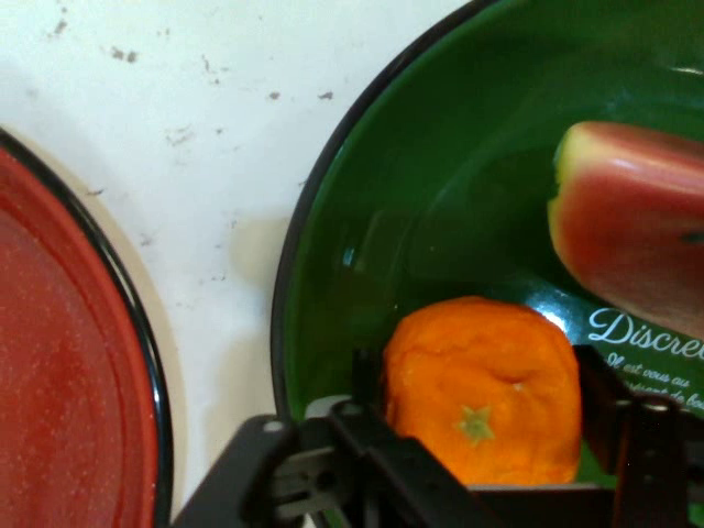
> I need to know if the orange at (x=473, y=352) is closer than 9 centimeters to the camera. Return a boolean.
false
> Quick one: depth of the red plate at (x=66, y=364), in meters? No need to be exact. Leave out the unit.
0.23
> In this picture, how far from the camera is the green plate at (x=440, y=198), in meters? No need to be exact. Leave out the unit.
0.22
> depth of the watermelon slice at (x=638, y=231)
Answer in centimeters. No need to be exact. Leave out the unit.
16
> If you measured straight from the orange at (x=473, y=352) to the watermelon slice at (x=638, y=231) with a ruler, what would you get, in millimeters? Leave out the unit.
49
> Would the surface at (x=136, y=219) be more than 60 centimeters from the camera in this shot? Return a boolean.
false
